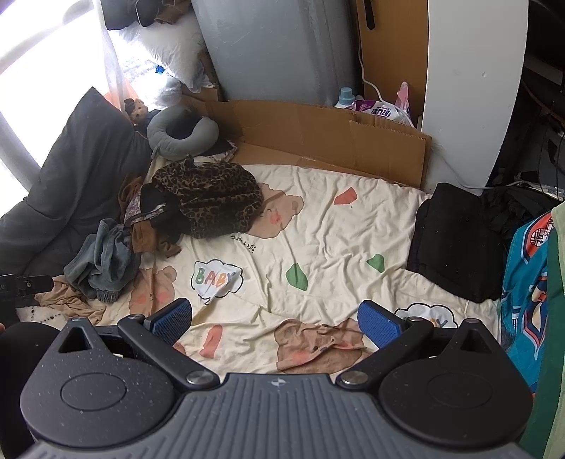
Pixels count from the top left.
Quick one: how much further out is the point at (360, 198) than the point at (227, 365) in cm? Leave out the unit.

17.7

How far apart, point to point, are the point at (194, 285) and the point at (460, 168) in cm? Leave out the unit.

83.9

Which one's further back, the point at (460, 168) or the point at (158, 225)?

point at (158, 225)

